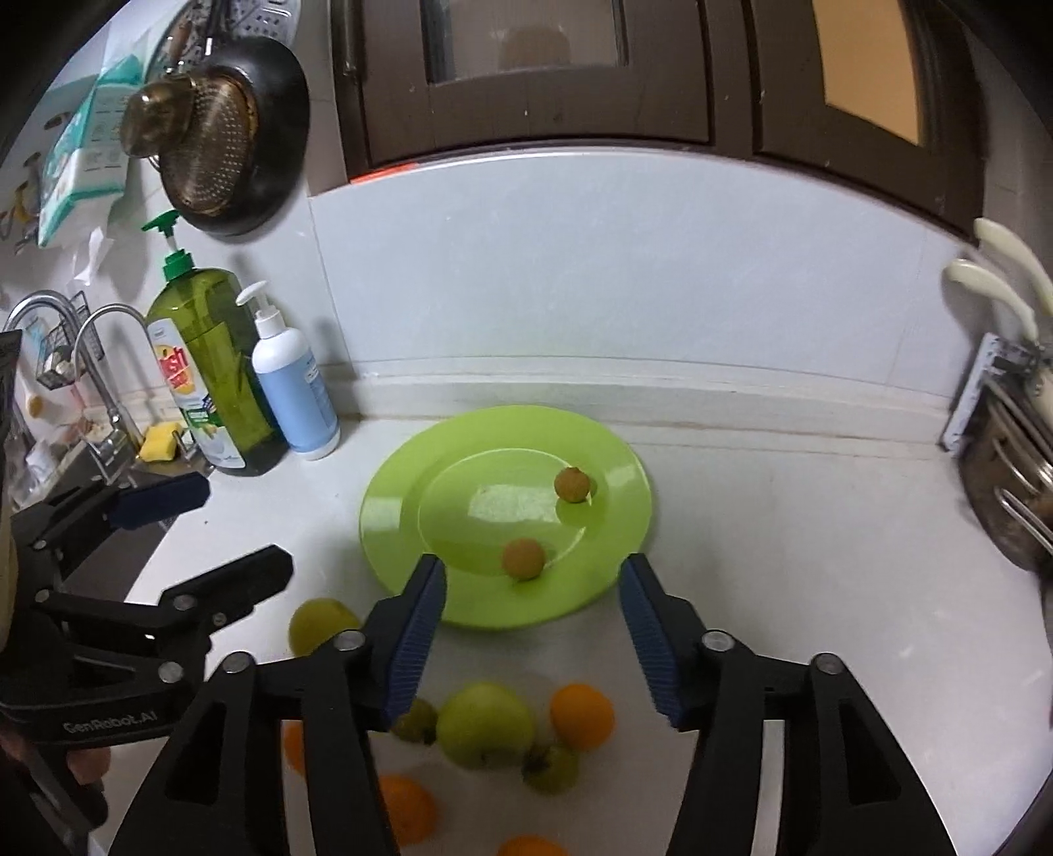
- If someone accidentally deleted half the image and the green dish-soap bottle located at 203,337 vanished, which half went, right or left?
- left
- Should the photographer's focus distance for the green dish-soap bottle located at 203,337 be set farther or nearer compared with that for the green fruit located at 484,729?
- farther
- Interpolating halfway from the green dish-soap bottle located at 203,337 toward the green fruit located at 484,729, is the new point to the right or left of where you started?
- right
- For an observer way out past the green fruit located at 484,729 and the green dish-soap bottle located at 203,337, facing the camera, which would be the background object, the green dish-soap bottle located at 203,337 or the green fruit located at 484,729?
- the green fruit
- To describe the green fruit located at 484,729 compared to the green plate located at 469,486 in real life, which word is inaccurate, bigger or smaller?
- bigger
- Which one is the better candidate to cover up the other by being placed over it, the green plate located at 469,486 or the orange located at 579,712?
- the green plate
